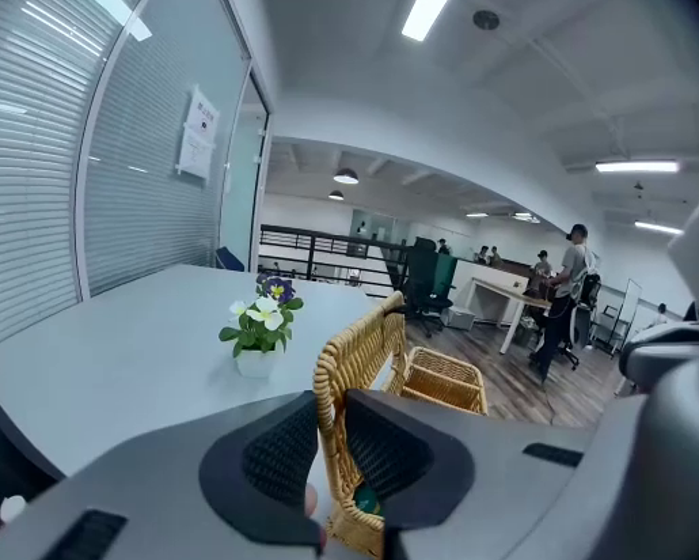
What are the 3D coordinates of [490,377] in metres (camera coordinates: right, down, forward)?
(1.385, 0.913, 1.673)

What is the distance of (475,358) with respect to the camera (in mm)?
2007

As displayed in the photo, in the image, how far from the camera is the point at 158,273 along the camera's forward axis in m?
0.691

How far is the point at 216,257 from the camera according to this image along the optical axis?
1083mm

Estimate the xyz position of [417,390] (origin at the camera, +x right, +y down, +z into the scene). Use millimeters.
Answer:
(116, 183, 309)

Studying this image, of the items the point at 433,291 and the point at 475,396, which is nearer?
the point at 475,396

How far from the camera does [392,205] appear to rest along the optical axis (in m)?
4.584

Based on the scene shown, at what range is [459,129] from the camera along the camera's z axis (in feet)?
8.149

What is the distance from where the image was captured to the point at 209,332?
41.4cm

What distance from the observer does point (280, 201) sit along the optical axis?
435.9 centimetres

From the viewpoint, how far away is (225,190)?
1332 mm

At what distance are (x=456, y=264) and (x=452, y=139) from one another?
1808mm

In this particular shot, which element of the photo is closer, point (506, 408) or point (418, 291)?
point (506, 408)

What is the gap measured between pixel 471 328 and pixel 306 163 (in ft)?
14.907

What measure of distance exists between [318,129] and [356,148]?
53.4 centimetres

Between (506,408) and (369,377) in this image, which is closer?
(369,377)

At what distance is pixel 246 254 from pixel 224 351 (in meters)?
2.065

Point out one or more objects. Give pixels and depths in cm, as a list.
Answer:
- lid (359, 348): 12.5 cm
